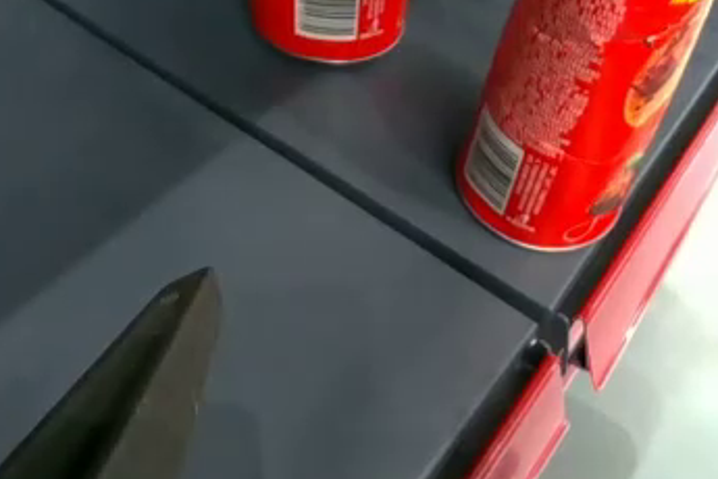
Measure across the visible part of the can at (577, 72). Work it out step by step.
Real size ≈ 5.6 cm
Edges: (499, 41), (665, 108)
Apparent size = √((665 - 499)² + (108 - 41)²) = 179 px
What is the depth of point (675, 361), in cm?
133.0
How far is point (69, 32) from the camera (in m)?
0.28
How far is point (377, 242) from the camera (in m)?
0.25
